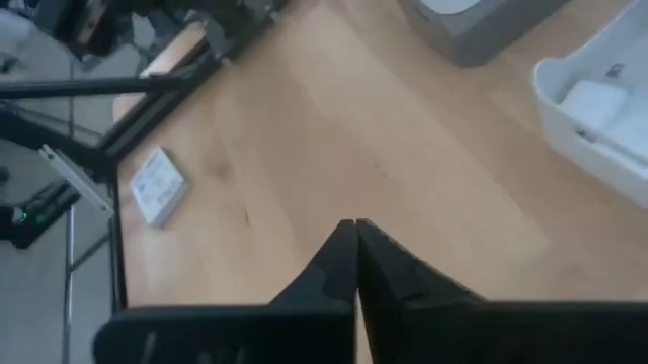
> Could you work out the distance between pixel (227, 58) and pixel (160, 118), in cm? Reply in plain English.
Looks like 17.2 centimetres.
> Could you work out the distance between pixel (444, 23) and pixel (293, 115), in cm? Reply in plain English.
Looks like 21.5 centimetres.
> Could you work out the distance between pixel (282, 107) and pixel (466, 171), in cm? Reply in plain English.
Looks like 25.9 centimetres.
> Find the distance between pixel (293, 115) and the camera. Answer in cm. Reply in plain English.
Roughly 43.7 centimetres.
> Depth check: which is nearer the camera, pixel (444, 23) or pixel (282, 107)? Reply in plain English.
Pixel (444, 23) is nearer the lens.
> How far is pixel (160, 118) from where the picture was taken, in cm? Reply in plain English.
Looks like 59.2 centimetres.
